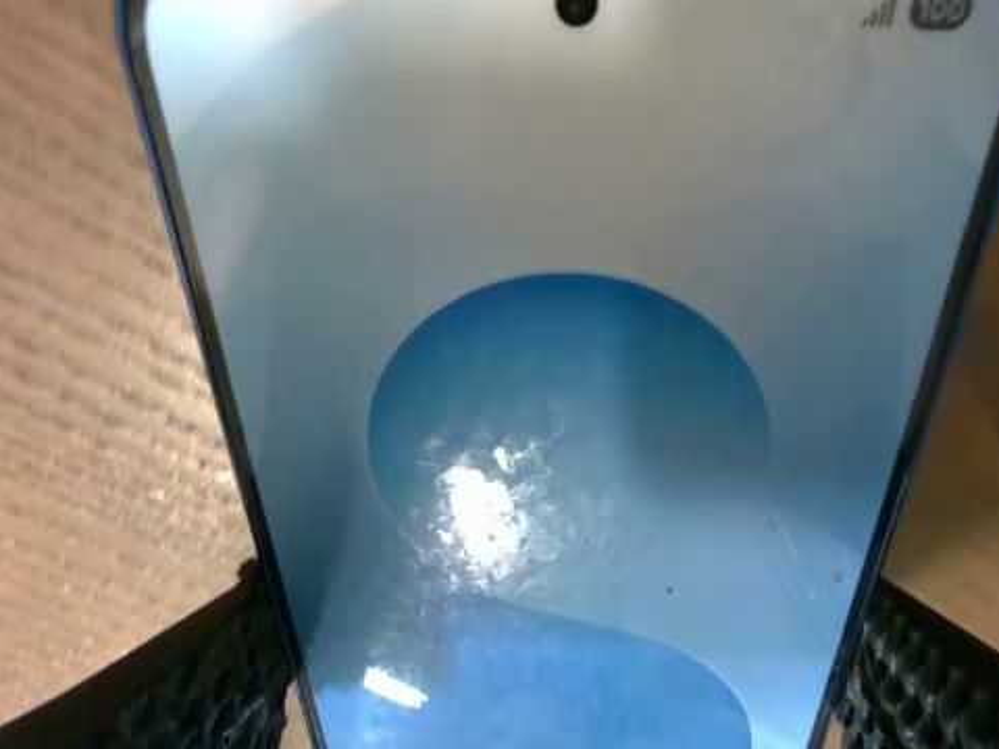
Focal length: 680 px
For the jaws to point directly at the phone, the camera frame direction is up.
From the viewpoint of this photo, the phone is 67 millimeters away.
